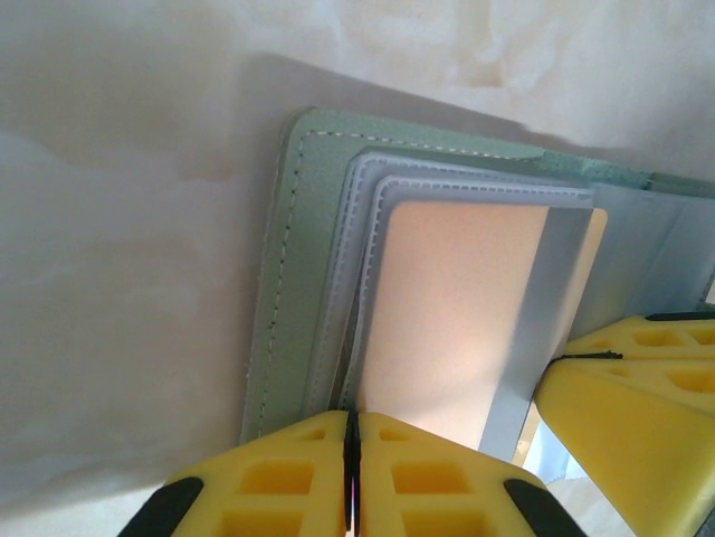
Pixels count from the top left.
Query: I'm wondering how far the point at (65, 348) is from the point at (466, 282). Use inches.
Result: about 2.8 in
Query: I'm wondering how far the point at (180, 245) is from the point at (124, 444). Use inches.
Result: about 1.5 in
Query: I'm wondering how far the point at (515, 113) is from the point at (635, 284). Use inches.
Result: about 2.6 in
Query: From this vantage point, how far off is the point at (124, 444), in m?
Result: about 0.080 m
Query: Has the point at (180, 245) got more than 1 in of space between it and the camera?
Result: yes
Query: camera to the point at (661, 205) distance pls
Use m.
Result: about 0.114 m
